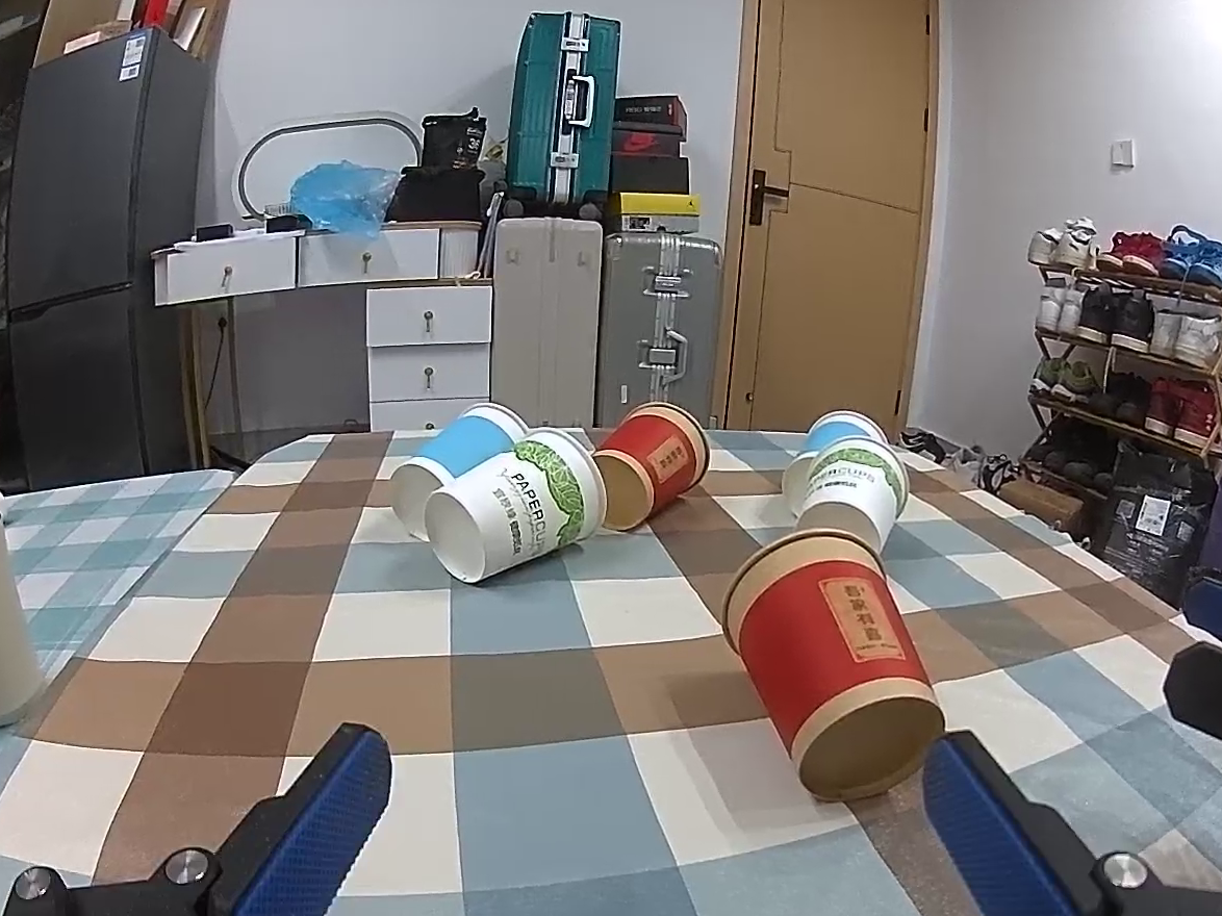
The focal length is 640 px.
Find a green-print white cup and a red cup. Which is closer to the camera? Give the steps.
Green-print white cup: pixel (524, 505), depth ≈ 33.1 cm
Red cup: pixel (813, 621), depth ≈ 21.6 cm
Depths: 21.6 < 33.1
Closer: red cup
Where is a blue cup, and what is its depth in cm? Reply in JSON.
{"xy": [483, 434], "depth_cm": 39.3}
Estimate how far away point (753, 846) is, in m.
0.190
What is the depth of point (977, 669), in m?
0.292
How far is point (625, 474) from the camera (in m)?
0.400
